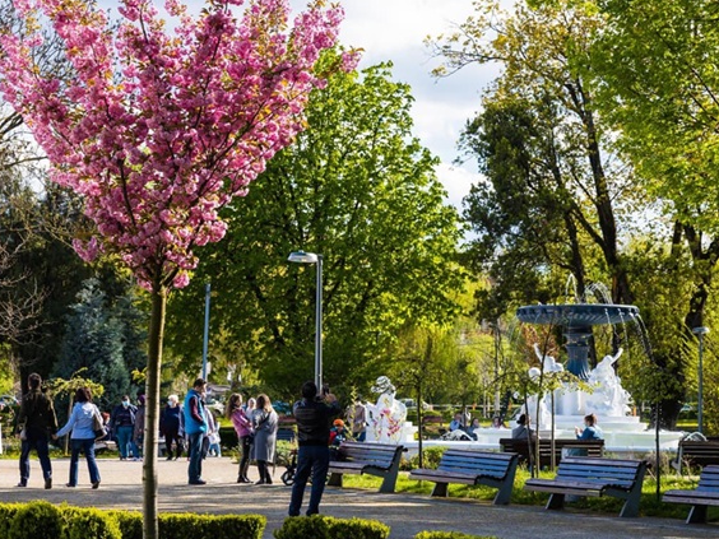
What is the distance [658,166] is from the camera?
93.4 feet

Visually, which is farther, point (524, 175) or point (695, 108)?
point (524, 175)

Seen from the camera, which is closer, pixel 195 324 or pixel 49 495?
pixel 49 495

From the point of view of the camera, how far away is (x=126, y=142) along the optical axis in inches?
416

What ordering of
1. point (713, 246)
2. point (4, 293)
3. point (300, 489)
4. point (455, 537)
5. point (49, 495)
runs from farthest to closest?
point (4, 293), point (713, 246), point (49, 495), point (300, 489), point (455, 537)

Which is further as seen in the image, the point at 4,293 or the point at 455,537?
the point at 4,293

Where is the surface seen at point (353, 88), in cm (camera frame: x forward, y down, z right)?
(4608, -578, -18)

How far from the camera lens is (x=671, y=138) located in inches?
1068

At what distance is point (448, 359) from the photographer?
234 feet

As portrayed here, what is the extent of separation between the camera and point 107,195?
10760mm

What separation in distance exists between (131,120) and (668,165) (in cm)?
1937

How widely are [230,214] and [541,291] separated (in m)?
11.8

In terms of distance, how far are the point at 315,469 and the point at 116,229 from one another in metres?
7.25

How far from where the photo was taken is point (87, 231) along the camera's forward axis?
11.2 metres

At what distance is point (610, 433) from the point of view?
118 ft

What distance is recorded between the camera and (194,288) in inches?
1877

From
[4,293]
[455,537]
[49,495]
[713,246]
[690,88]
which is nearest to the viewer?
[455,537]

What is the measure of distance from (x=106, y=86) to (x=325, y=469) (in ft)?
26.4

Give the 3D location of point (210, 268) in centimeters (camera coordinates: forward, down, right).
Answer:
(4557, -4, -471)

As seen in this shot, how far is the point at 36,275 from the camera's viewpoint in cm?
5930

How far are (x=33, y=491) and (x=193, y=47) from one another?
1363 cm

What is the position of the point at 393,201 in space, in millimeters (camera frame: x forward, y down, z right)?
(45814, -2144, 1071)

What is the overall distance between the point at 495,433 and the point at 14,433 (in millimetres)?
18484
